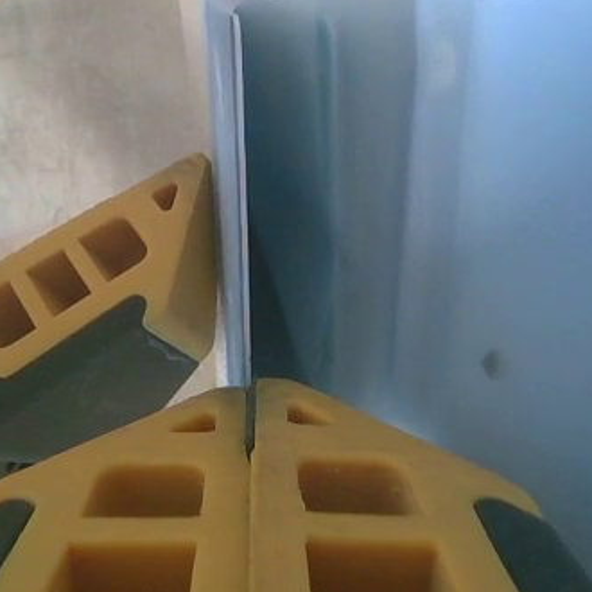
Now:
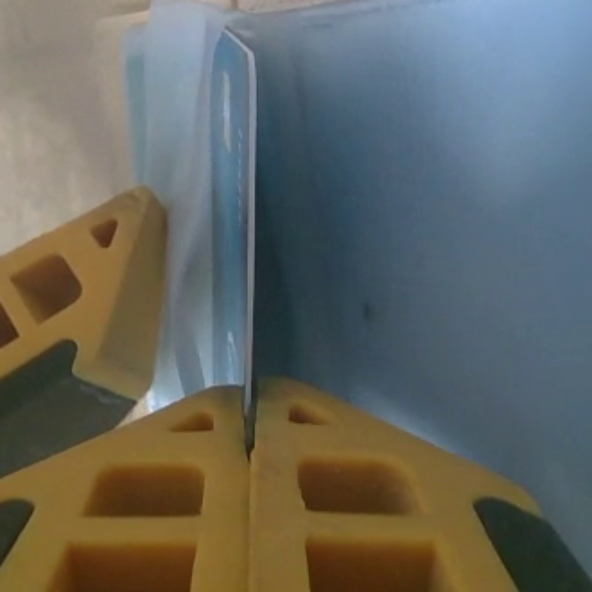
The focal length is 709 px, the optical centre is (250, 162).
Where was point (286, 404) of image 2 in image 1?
on the gripper
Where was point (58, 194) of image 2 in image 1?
[115, 148]
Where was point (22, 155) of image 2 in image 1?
[76, 106]
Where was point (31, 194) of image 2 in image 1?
[85, 149]
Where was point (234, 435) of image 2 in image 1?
on the gripper
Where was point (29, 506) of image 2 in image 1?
on the gripper
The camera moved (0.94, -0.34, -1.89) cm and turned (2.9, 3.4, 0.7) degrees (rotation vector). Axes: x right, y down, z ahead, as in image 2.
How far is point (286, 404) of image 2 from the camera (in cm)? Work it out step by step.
In image 1: it moves with the camera, so can't triangulate
Depth by eye: about 8.4 cm
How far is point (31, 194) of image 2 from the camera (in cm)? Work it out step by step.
In image 1: (85, 149)
Lens distortion: small
With the camera's turn undone = (85, 149) rotated by (-2.9, -3.4, -0.7) degrees = (40, 187)
Disparity in x = 40 - 31 = 9 px, too small to triangulate
Depth by eye: about 26.8 cm
